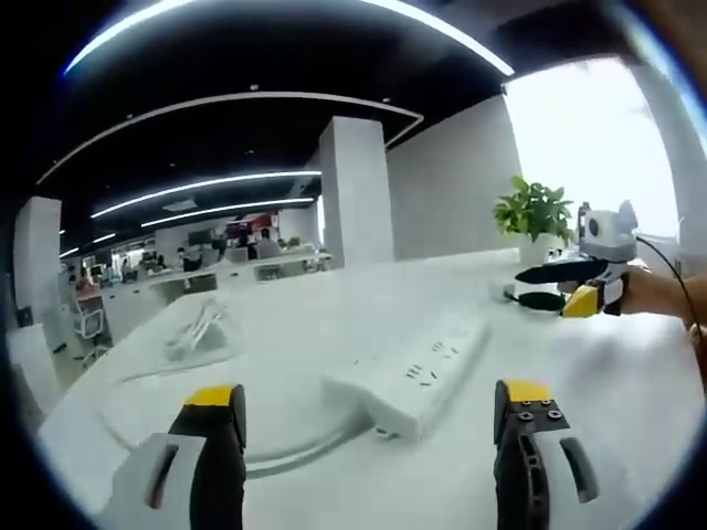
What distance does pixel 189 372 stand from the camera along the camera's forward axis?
0.718ft

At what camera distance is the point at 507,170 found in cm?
197.3

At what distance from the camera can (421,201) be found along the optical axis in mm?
3314

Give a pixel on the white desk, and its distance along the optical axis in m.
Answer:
(331, 310), 0.450 m

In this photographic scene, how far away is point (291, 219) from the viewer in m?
4.87

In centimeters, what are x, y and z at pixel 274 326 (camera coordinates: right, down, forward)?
(-15.8, 8.7, 38.6)

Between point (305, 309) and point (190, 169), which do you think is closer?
point (305, 309)

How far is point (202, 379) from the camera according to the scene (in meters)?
0.21

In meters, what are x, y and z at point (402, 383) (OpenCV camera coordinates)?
(0.029, 0.081, 0.162)

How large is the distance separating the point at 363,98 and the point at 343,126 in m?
0.50

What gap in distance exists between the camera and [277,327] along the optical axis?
380 mm

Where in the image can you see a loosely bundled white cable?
[199, 329]

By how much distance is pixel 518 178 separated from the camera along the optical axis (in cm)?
78.8

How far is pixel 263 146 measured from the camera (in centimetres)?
326.9

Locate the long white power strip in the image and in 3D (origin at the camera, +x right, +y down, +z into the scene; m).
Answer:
(414,374), at (0.041, 0.079, 0.174)

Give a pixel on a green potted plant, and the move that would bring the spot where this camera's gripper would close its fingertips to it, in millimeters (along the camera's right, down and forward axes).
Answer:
(535, 210), offset (652, -304, 562)

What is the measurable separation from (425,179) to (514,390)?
349.7cm

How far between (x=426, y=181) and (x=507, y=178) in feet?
4.36

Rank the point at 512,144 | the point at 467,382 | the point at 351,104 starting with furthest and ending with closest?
the point at 351,104
the point at 512,144
the point at 467,382

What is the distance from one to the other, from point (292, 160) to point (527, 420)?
15.781ft
